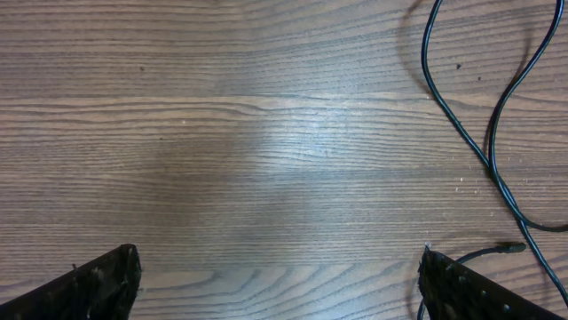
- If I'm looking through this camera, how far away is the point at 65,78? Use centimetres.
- 25.6 cm.
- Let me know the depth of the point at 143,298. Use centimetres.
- 26.8 cm.
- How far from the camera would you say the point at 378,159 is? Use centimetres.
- 27.8 cm.
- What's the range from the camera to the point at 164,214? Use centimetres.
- 26.6 cm.
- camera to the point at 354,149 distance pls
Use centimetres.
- 27.6 cm.
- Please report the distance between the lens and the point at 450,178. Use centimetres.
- 28.4 cm.
